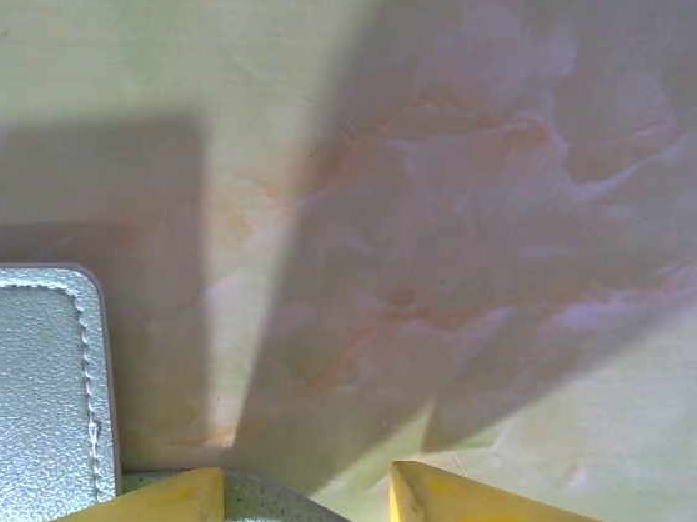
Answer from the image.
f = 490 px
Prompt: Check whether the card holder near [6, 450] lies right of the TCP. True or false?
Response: false

